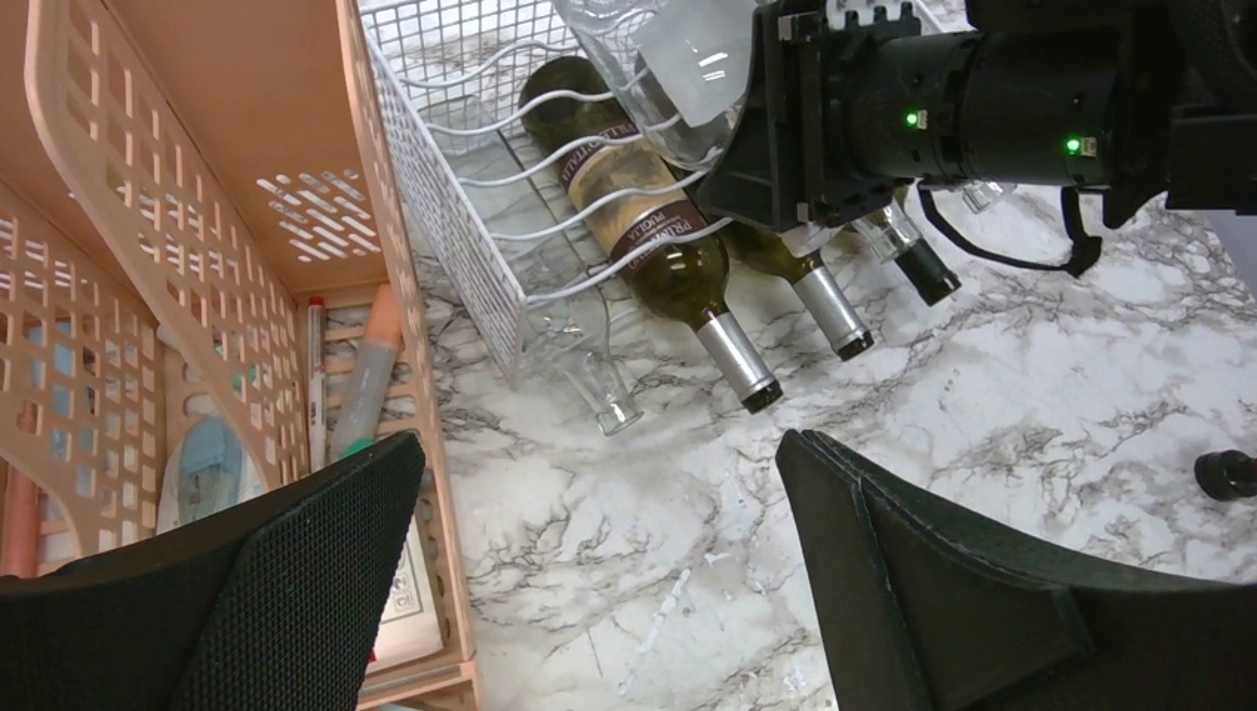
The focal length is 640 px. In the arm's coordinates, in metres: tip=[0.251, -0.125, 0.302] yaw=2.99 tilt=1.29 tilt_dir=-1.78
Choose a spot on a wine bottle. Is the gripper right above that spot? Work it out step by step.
Wine bottle: at (761, 259)
Where the gripper would land: (532, 570)
Offset right in the image ≈ 0.152 m
Offset up in the image ≈ 0.218 m
Image right, in the arm's axes = (cos(yaw), sin(yaw)) = (cos(2.99), sin(2.99)) = (-0.989, 0.151)
Image up, in the arm's axes = (-sin(yaw), cos(yaw)) = (-0.151, -0.989)
Move = offset right × image right + offset up × image up = 0.152 × (-0.989, 0.151) + 0.218 × (-0.151, -0.989) = (-0.183, -0.193) m
New position = tip + move = (0.251, -0.125) + (-0.183, -0.193) = (0.068, -0.318) m
Distance to move = √((-0.183)² + (-0.193)²) = 0.266 m
Lined up (within 0.02 m)? 0.266 ≥ 0.02, so no
